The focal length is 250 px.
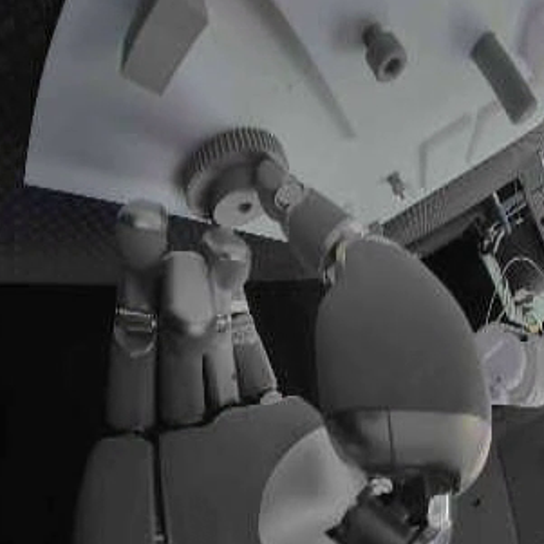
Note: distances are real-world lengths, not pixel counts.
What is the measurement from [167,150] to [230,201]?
39mm

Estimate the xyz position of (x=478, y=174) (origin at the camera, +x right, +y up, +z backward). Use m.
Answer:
(0.346, 0.129, -0.306)

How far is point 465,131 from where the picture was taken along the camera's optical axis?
0.511 ft

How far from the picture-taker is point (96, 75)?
0.204 ft

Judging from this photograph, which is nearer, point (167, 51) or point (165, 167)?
point (167, 51)

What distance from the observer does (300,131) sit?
125 mm

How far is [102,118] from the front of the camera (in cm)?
7.7

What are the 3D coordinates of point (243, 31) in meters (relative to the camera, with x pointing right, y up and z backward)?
(-0.011, 0.067, -0.068)

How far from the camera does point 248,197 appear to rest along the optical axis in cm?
12.8

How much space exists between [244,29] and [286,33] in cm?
1.6

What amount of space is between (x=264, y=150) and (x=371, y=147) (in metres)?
0.090

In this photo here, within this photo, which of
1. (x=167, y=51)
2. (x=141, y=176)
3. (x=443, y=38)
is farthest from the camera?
(x=141, y=176)

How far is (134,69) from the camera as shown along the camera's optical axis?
4.5cm

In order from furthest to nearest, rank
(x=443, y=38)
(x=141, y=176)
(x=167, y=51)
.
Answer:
(x=141, y=176)
(x=443, y=38)
(x=167, y=51)

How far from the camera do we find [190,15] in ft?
0.129

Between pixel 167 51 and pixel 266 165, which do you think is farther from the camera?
pixel 266 165

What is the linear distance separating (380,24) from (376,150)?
106 mm

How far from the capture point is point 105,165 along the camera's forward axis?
97 mm

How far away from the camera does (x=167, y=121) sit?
0.302ft

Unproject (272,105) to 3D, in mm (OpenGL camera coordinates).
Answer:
(0, 62, -103)

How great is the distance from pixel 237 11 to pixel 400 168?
0.193m
